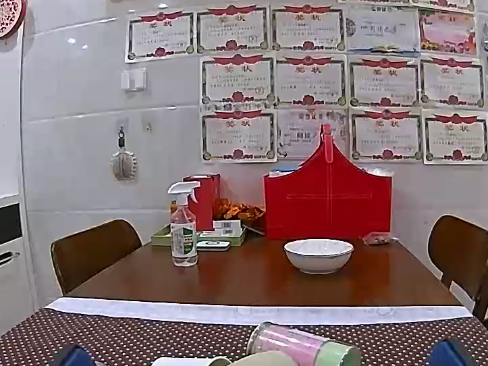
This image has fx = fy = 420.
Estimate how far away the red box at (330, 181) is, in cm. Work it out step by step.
Real size ≈ 41.1 cm
Edge pixels: (264, 181), (391, 181)
Size in pixels = 391 - 264 = 127 px
Depth = focal length * real size / size in pixels = 420 * 41.1 / 127 = 135.9 cm
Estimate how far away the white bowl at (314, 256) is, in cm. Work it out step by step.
Real size ≈ 14.6 cm
Edge pixels: (287, 256), (349, 256)
Size in pixels = 349 - 287 = 62 px
Depth = focal length * real size / size in pixels = 420 * 14.6 / 62 = 98.9 cm
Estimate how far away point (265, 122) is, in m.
1.487
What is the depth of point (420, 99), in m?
1.415
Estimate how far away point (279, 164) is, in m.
1.509
